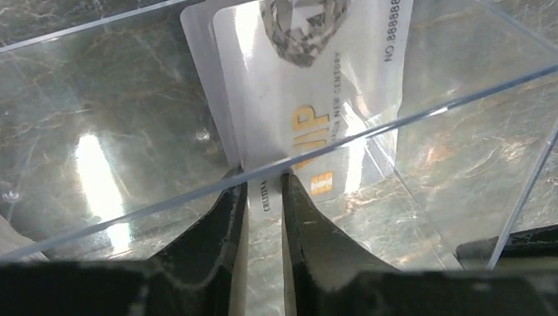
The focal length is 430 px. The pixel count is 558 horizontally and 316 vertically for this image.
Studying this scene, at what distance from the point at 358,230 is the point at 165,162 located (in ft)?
0.370

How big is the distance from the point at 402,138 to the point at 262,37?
0.090 m

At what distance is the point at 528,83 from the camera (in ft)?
0.582

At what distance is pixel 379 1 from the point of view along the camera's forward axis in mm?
110

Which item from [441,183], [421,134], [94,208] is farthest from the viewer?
[441,183]

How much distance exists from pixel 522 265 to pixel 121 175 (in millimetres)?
125

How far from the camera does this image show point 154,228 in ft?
0.542

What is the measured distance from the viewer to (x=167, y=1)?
10.5 centimetres

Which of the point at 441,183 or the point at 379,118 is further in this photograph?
the point at 441,183

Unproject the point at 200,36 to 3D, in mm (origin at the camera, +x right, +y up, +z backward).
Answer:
(-20, 31, -108)

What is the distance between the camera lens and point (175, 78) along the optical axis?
0.121 metres

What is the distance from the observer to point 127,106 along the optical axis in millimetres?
122

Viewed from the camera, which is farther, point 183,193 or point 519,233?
point 183,193

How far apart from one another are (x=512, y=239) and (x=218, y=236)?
89mm

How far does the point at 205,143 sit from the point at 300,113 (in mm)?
35

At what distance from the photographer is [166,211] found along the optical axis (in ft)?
0.525

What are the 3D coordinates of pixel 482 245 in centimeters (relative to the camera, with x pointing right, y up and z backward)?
(6.3, -2.7, -13.4)

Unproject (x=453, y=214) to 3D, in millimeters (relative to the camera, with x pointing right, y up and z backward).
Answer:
(96, -31, -238)

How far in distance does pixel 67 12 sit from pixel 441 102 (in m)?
0.131

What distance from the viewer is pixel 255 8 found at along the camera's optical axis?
0.333 ft

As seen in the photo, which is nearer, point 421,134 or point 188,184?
point 188,184

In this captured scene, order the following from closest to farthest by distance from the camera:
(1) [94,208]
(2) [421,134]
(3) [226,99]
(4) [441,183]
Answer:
(3) [226,99], (1) [94,208], (2) [421,134], (4) [441,183]

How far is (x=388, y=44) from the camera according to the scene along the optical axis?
0.123 meters
